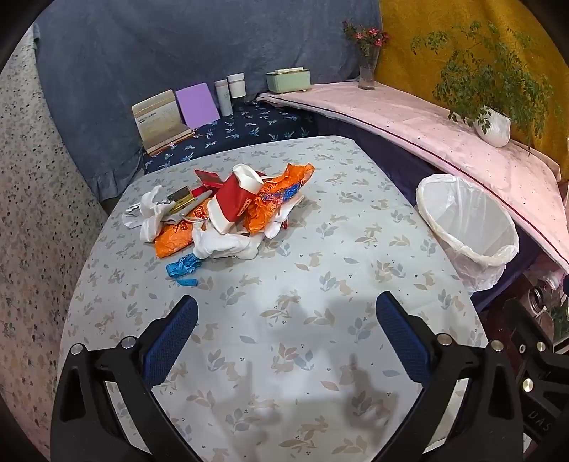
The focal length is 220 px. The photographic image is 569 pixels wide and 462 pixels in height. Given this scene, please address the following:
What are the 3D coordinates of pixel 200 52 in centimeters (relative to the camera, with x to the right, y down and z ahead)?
(-39.1, -82.2, 70.0)

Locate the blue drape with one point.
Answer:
(177,46)

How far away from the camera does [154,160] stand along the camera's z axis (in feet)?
2.26

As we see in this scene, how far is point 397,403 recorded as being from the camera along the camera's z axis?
14.9 centimetres

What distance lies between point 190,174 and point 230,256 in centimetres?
31.1

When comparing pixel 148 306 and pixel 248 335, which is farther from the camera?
pixel 148 306

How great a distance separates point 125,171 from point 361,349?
1074 millimetres

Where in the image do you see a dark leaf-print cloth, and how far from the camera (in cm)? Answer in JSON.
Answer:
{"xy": [245, 129], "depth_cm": 76.7}

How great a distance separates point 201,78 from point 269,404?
1.18 meters

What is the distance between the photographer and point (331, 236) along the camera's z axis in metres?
0.31

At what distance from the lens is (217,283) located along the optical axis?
28.0 cm

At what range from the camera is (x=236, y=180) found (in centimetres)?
29.3

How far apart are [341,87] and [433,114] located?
0.54 m

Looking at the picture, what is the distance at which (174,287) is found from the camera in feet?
0.92

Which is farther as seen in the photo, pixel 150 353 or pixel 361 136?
pixel 361 136

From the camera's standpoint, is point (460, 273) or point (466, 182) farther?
point (466, 182)

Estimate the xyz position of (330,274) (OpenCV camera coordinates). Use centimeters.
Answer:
(5.8, 5.6, 27.2)

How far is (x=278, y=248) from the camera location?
311mm

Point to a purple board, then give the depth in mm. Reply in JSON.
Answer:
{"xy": [197, 105], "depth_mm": 848}

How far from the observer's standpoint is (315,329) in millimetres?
224

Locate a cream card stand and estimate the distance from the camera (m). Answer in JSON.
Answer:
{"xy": [158, 118], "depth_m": 0.768}
